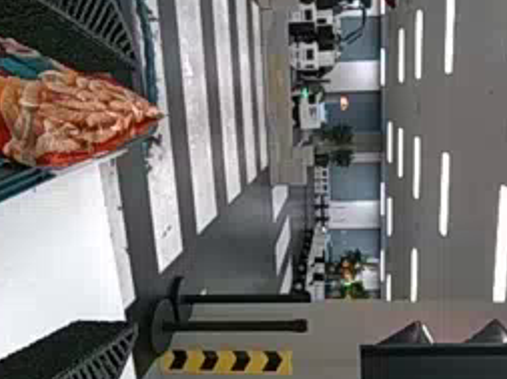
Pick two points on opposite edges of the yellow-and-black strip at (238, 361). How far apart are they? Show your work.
Physical span ≈ 78.6 cm
Endpoints: (159, 361), (291, 361)
Apparent span = 291 − 159 = 132 px
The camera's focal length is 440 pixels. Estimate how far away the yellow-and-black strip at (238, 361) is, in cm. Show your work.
Distance = focal length × physical span / apparent span = 440 × 78.6 / 132 = 262.0 cm
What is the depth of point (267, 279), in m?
6.420
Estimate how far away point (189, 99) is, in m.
3.182
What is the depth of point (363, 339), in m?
2.692
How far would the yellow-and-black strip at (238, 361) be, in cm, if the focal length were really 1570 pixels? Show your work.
Distance = focal length × physical span / apparent span = 1570 × 78.6 / 132 = 934.9 cm
